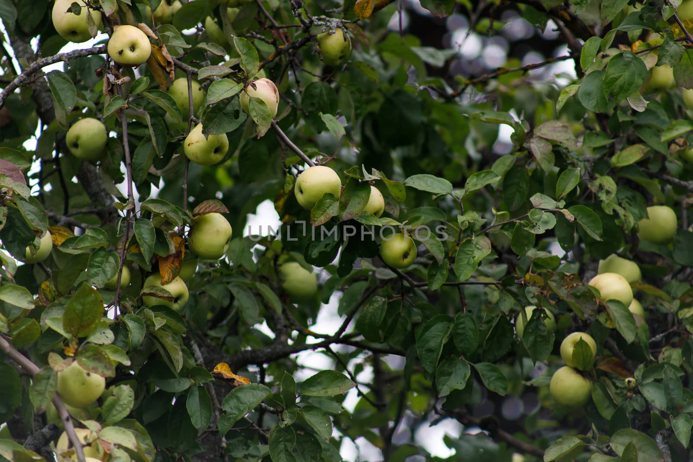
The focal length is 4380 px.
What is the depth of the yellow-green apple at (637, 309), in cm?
650.6
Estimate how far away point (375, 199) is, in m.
6.157
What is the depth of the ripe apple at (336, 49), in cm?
639.4
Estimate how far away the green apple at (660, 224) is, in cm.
657.3
